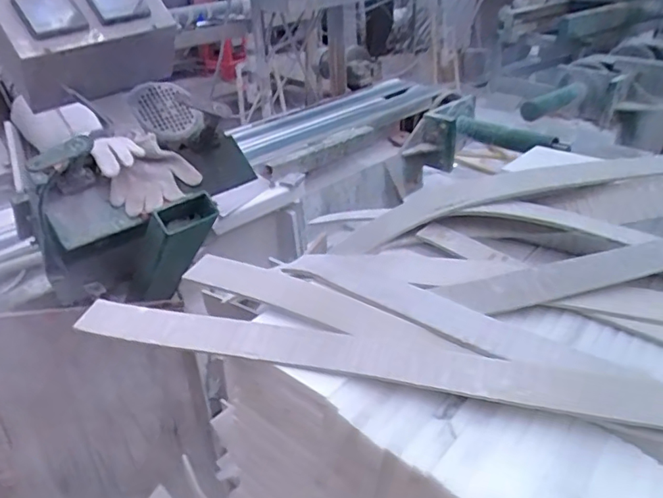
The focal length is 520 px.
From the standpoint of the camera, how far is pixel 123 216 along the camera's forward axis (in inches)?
33.87

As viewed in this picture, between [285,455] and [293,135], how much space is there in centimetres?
168.8

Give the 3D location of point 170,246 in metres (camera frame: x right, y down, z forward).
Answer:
(-0.300, -0.004, 0.977)

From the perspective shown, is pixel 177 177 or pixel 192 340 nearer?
pixel 192 340

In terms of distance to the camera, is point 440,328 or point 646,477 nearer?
point 646,477

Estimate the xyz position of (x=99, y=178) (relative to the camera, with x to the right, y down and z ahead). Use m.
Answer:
(-0.378, -0.115, 0.853)

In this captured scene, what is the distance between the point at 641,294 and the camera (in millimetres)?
416

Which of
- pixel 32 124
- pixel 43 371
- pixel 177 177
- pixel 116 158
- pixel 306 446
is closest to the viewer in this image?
pixel 306 446

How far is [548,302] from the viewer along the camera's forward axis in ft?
1.38

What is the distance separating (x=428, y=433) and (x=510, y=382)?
0.06 metres

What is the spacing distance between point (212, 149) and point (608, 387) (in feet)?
2.77

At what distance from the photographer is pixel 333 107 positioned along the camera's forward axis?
230.7 cm

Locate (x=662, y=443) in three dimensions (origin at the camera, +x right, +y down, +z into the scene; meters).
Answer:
(0.196, 0.115, 0.310)

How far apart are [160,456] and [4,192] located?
0.97m

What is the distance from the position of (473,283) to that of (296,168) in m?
1.32

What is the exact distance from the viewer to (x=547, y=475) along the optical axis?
297 mm

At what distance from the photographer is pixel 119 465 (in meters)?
1.18

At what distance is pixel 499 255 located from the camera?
480 mm

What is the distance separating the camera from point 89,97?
86.6 cm

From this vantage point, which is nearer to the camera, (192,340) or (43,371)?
(192,340)

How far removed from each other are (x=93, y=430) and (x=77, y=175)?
62.9 centimetres

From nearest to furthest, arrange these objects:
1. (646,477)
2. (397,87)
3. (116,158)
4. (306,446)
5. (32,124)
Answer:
1. (646,477)
2. (306,446)
3. (116,158)
4. (32,124)
5. (397,87)

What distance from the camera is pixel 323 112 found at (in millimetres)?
2226
